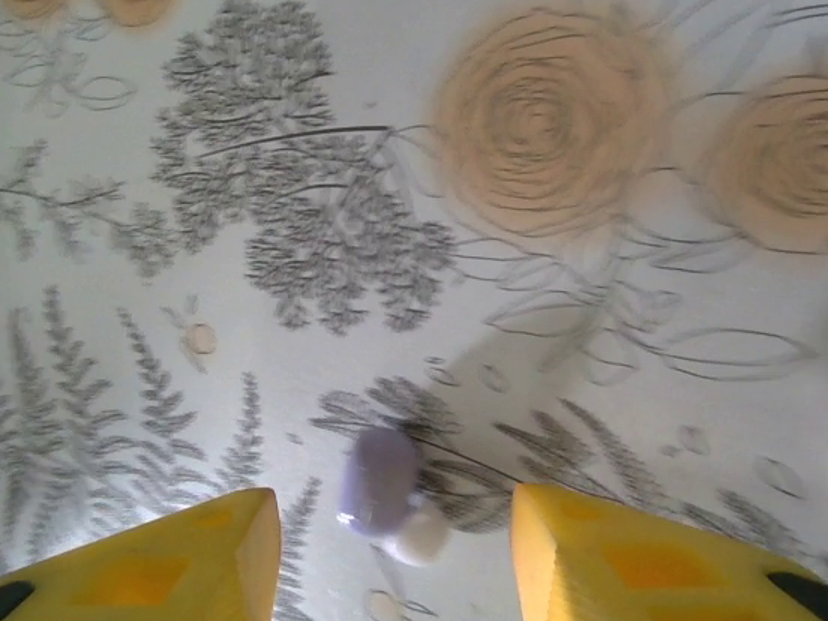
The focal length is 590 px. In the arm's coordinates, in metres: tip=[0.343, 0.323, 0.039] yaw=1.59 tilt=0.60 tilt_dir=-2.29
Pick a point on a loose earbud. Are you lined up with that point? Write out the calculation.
Loose earbud: at (387, 485)
Going straight down, the gripper lands at: (452, 465)
Error right in the image ≈ -0.010 m
Error up in the image ≈ -0.002 m
Image right, in the arm's axes = (cos(yaw), sin(yaw)) = (cos(1.59), sin(1.59)) = (-0.019, 1.000)
Image up, in the arm's axes = (-sin(yaw), cos(yaw)) = (-1.000, -0.019)
Move = error right × image right + error up × image up = -0.010 × (-0.019, 1.000) + (-0.002) × (-1.000, -0.019) = (0.002, -0.010) m
New position = tip + move = (0.343, 0.323) + (0.002, -0.010) = (0.345, 0.313) m
Length of the move = √(0.002² + (-0.010)²) = 0.010 m
Lined up (within 0.02 m)? 0.010 < 0.02, so yes
